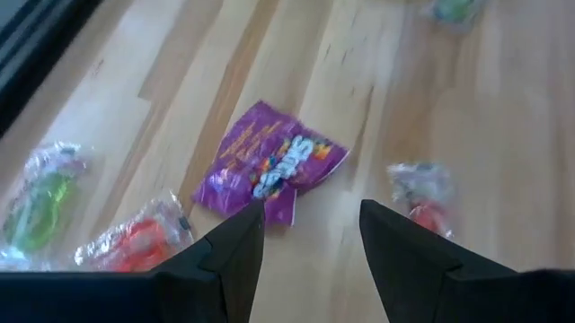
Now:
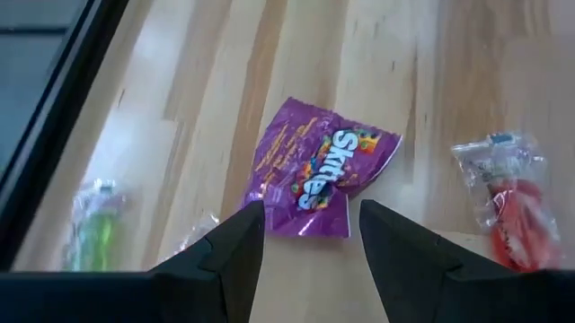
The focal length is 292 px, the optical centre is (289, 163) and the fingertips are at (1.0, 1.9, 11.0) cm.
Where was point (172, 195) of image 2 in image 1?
[135, 168]
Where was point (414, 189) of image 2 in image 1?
[352, 196]
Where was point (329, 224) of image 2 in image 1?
[277, 213]
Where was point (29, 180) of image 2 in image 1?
out of view
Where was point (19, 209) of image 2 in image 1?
out of view
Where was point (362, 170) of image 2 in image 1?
[312, 173]
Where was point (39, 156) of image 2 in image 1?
[3, 101]
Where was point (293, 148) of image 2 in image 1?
[256, 144]
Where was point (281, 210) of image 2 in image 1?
[237, 195]
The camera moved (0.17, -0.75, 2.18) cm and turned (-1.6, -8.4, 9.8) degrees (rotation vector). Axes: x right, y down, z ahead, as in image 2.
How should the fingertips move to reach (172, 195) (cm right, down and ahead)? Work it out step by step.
Match in image 1: (135, 168)
Lens distortion: small
Without the rotation = (135, 168) rotated by (1.6, 8.4, -9.8) degrees = (188, 181)
Disparity in x = 188 - 172 = 16 px
Pixels from centre = 188 - 289 = -101 px
Depth = (focal length * move right - pixels from centre * move ahead) / disparity = (292 * 0.17 - (-101) * 2.18) / 16 = (49.64 - (-220.18)) / 16 = 269.82 / 16 = 16.9 cm
Right of the camera = (x - centre x) * depth / focal length = (172 - 289) * 16.9 / 292 = -6.8 cm
Down from the camera = (y - centre y) * depth / focal length = (195 - 163) * 16.9 / 292 = 1.9 cm
From the fingertips = (right, down, depth) - fingertips = (-6.8, 1.9, 16.9) - (1.0, 1.9, 11.0) = (-7.8, 0.0, 5.9) cm
Between the fingers? no
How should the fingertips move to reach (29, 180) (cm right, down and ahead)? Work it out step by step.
Match in image 1: out of view, so can't triangulate
Estimated depth: about 18.8 cm
Right of the camera: about -17.0 cm
Down from the camera: about 1.1 cm
From the fingertips = (right, down, depth) - fingertips = (-17.0, 1.1, 18.8) - (1.0, 1.9, 11.0) = (-18.0, -0.8, 7.8) cm
Between the fingers? no
